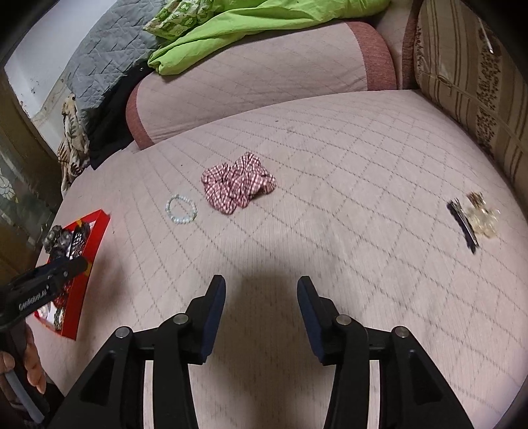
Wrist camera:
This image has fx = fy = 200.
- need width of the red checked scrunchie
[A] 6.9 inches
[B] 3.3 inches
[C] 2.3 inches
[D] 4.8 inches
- [B] 3.3 inches
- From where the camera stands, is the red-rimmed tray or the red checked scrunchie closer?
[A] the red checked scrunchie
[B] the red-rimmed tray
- [A] the red checked scrunchie
